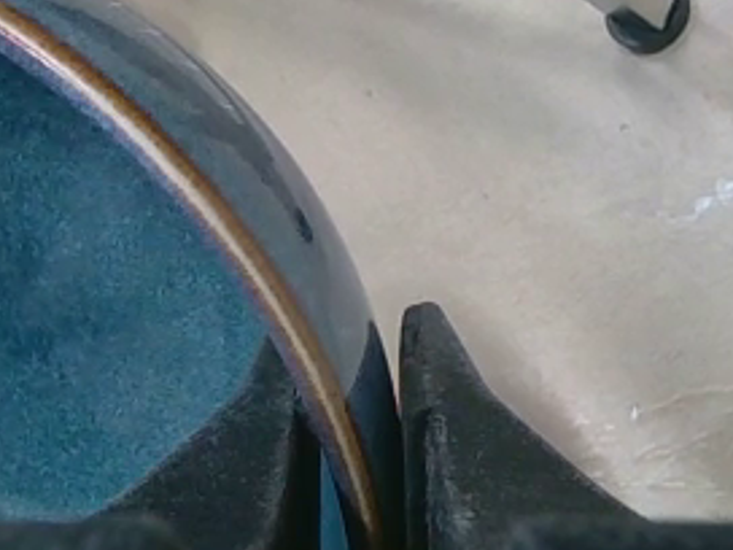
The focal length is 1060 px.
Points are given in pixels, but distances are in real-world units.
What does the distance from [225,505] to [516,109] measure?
0.849ft

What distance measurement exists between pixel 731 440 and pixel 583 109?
0.103 metres

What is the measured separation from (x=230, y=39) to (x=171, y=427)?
0.898 ft

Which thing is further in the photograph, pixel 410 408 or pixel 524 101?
pixel 524 101

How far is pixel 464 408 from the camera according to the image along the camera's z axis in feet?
0.348

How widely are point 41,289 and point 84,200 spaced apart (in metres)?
0.019

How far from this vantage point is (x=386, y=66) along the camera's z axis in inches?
14.31

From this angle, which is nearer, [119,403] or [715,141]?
[119,403]

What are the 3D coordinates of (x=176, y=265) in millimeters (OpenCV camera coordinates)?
(-29, -2, 160)

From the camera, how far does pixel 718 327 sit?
276 mm

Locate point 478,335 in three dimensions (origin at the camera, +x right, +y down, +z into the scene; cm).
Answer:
(3.4, 1.8, 32.4)

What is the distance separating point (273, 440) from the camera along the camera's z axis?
0.099 m

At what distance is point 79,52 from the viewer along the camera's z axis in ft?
0.308

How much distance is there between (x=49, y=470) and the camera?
0.181 metres

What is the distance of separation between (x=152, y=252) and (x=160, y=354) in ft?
0.062

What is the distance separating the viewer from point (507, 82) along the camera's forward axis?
329 millimetres

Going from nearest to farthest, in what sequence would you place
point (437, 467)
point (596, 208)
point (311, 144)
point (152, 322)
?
point (437, 467)
point (152, 322)
point (596, 208)
point (311, 144)

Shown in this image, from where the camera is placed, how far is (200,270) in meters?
0.159

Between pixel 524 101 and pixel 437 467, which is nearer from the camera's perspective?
pixel 437 467

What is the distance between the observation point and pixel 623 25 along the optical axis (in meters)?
0.297

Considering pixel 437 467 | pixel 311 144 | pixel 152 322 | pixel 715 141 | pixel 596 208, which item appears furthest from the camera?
pixel 311 144

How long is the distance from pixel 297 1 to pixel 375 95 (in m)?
0.061

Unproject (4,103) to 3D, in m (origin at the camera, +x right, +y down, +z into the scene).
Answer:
(-0.052, -0.025, 0.151)
